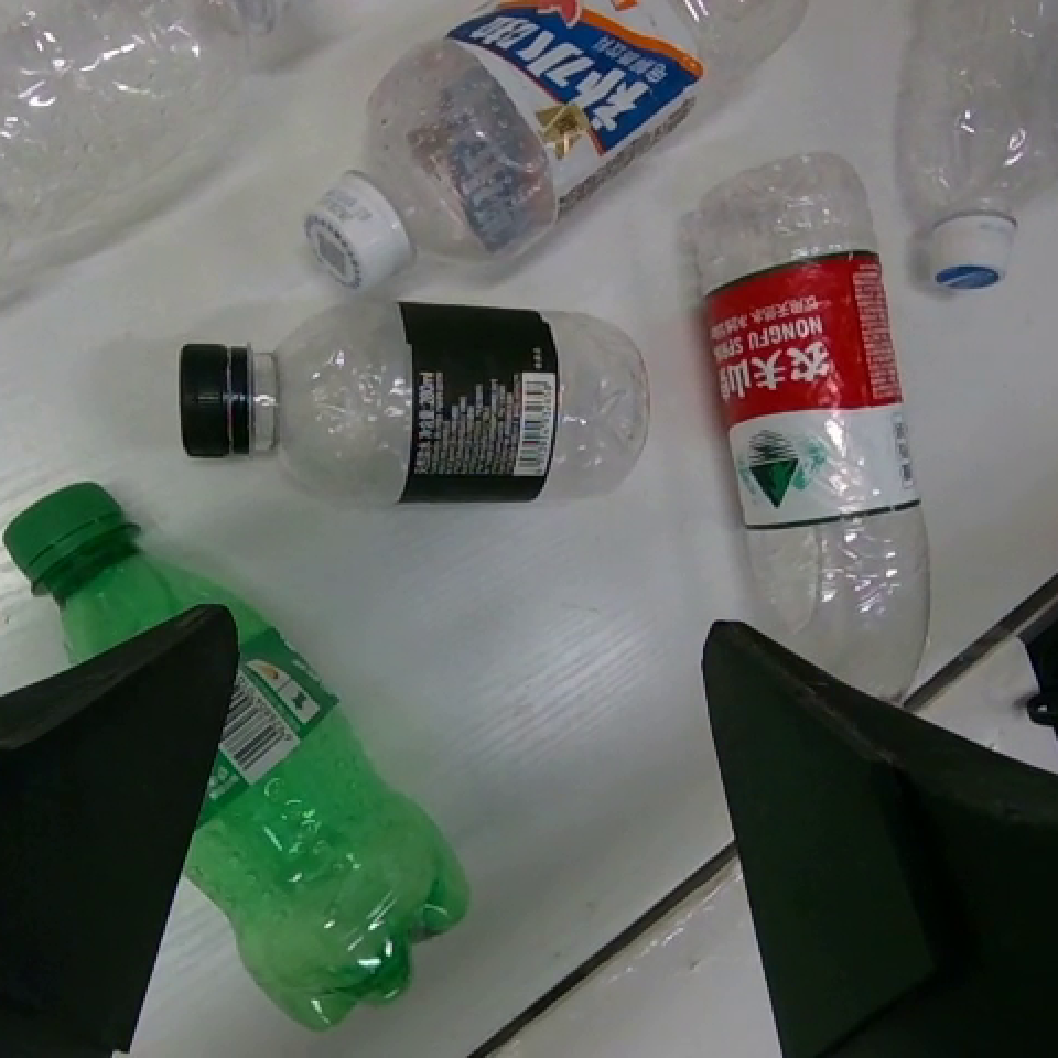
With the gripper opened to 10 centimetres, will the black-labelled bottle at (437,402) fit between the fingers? Yes
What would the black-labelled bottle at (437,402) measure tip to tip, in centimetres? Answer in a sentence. The longest measurement of the black-labelled bottle at (437,402) is around 13.2 centimetres.
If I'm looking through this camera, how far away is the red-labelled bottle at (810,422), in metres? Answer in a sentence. From where the picture was taken, the red-labelled bottle at (810,422) is about 0.296 metres away.
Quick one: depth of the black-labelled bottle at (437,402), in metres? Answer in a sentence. The distance between the lens and the black-labelled bottle at (437,402) is 0.233 metres.
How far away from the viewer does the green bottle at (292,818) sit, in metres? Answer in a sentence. Seen from the camera, the green bottle at (292,818) lies at a depth of 0.213 metres.
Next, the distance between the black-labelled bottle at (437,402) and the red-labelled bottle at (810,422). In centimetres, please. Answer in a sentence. The Euclidean distance from the black-labelled bottle at (437,402) to the red-labelled bottle at (810,422) measures 13.8 centimetres.
